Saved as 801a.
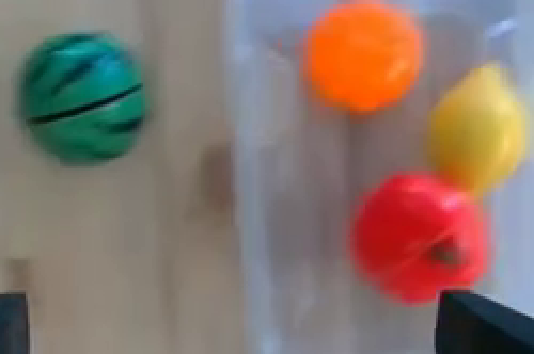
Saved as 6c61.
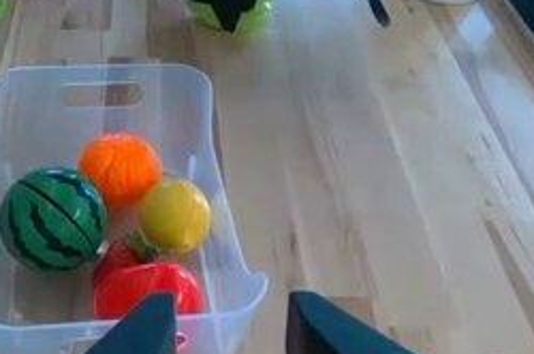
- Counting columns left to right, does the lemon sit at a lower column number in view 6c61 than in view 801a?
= yes
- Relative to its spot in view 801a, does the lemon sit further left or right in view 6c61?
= left
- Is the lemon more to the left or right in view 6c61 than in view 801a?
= left
